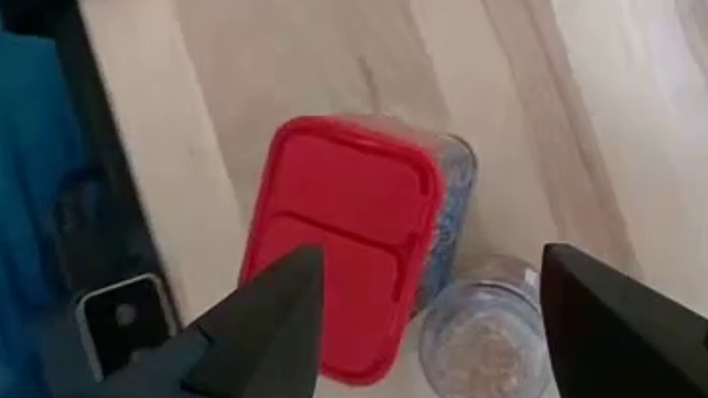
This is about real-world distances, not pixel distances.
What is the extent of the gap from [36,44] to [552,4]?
46.0 centimetres

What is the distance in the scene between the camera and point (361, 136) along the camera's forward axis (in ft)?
0.532

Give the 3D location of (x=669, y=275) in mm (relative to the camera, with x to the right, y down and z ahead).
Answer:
(108, 26, 216)

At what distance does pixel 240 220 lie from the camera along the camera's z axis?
0.265 metres

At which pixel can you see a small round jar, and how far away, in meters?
(487,351), 0.179 meters

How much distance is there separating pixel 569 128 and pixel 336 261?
104mm

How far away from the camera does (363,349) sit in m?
0.168

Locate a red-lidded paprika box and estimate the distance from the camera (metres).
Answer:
(338,244), 0.166 metres

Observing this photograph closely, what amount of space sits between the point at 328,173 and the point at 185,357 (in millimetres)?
100

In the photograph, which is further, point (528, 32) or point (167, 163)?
point (167, 163)

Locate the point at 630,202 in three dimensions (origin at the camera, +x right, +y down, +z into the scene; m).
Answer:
(0.095, 0.001, 0.217)

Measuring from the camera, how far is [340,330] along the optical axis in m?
0.169

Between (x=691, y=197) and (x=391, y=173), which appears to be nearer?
(x=391, y=173)

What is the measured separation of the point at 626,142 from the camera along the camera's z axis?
0.215 metres

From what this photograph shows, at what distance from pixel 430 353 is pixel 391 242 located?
4.4 cm

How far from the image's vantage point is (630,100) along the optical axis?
0.213 meters

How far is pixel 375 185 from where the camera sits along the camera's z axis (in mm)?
161

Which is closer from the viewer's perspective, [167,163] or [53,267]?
[53,267]

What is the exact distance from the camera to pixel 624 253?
0.721ft
